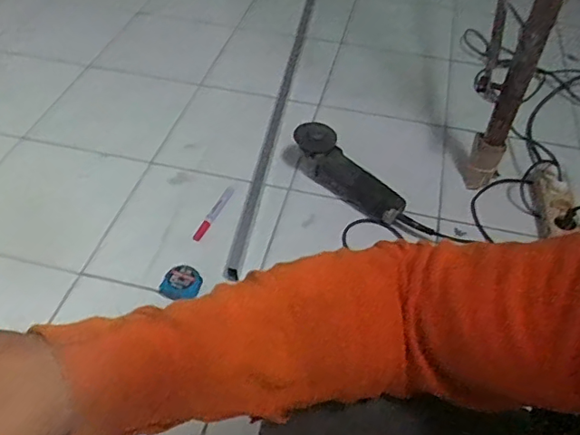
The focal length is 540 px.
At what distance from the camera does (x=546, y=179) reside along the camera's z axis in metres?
1.008

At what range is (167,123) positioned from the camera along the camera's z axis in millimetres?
1426

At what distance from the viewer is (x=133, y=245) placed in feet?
3.318

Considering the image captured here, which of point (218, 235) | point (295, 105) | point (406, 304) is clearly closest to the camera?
point (406, 304)

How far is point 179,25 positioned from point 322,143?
0.828 meters

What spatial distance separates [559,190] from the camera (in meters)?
0.991

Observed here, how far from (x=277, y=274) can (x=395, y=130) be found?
994 millimetres

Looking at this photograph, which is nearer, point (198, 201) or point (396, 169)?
point (198, 201)

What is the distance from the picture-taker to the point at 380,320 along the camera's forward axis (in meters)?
0.338

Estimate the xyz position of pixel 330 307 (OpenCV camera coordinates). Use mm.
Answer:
(25, 56, 338)

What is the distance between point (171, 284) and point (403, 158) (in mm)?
708

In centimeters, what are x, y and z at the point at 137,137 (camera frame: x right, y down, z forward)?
(-40.6, -21.3, 144.4)

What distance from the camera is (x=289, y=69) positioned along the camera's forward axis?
143.7 cm

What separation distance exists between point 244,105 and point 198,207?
38.8 centimetres

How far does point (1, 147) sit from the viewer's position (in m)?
1.217

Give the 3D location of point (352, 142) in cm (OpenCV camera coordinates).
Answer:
(15.5, -18.7, 136.2)

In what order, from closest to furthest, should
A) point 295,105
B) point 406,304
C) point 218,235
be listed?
point 406,304, point 218,235, point 295,105

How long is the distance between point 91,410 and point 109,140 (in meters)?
1.296

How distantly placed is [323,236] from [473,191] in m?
0.314

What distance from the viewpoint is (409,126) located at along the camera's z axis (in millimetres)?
1251

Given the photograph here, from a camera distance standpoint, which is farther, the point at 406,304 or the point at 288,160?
the point at 288,160

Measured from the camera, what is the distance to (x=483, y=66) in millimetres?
1356

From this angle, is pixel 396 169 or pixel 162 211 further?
pixel 396 169
